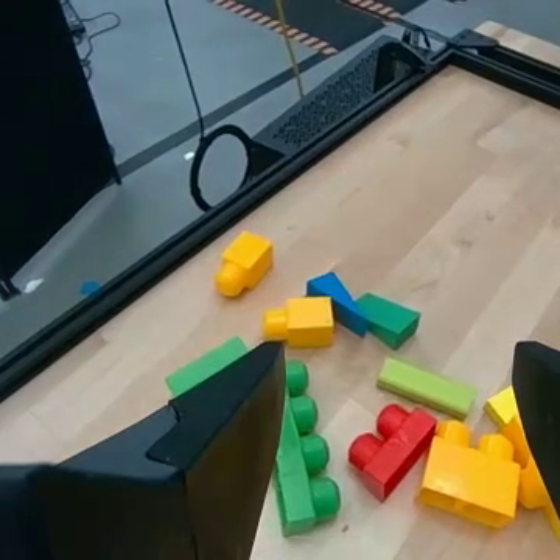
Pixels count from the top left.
[request] Longest visible extent of the small yellow block near (297, 324)? Use millimetres. Use a full sentence.
[reply] In real life, the small yellow block near (297, 324) is about 58 mm long.
[request] Hey, how wide's the small yellow block near (297, 324)? Use millimetres. Use a full sentence.
[reply] The true width of the small yellow block near (297, 324) is 39 mm.
[request] Which sits further from the lens, the red block near (385, 458) or the small yellow block near (297, 324)? Use a full sentence.
[reply] Comparing the small yellow block near (297, 324) with the red block near (385, 458), the object at greater depth is the small yellow block.
[request] depth from camera for the long green brick near (405, 380)
Use millimetres. Use a full sentence.
[reply] The long green brick near (405, 380) lies at roughly 405 mm from the camera.
[request] Report the point-to-point distance between the small yellow block near (297, 324) and the red block near (385, 458). Use millimetres. Use a full sentence.
[reply] The small yellow block near (297, 324) and the red block near (385, 458) sit about 128 mm from each other.
